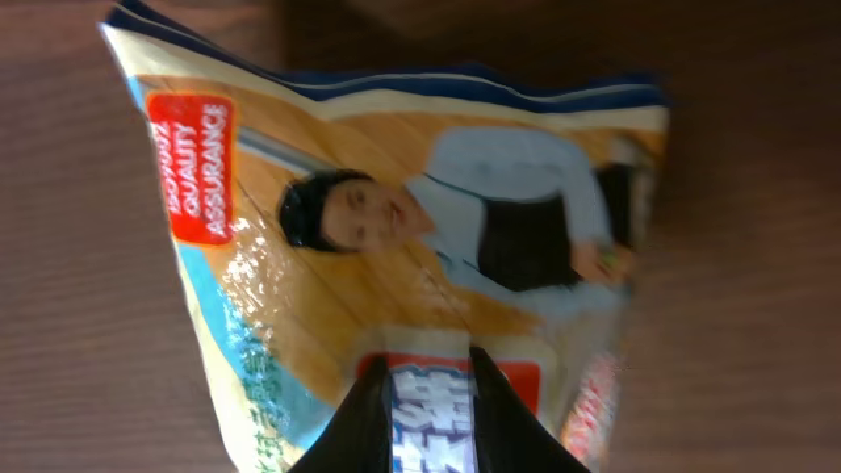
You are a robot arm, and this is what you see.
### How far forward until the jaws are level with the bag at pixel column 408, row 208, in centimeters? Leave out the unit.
1.1

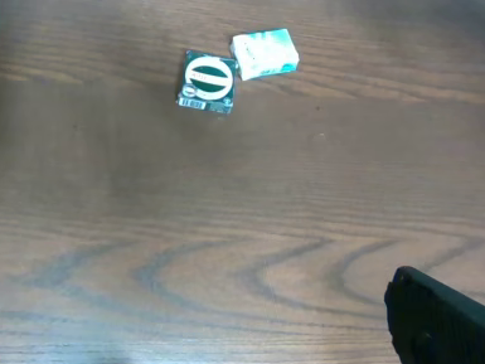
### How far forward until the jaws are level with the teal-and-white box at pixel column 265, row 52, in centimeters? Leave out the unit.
42.2

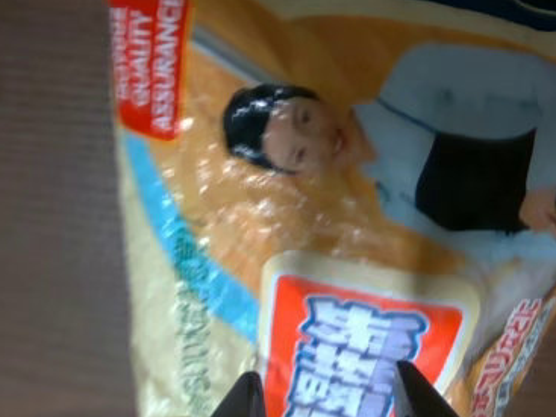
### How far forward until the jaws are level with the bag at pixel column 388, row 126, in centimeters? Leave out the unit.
2.2

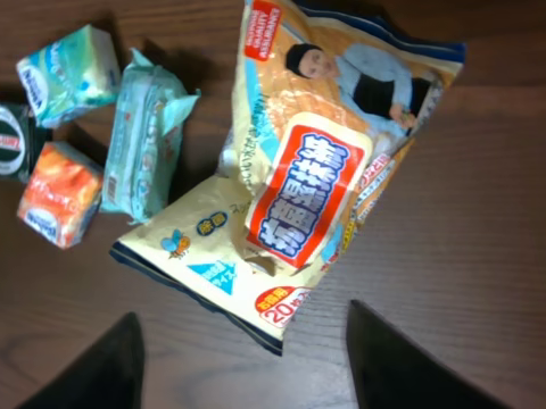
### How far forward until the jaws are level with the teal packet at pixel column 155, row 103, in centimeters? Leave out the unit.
15.9

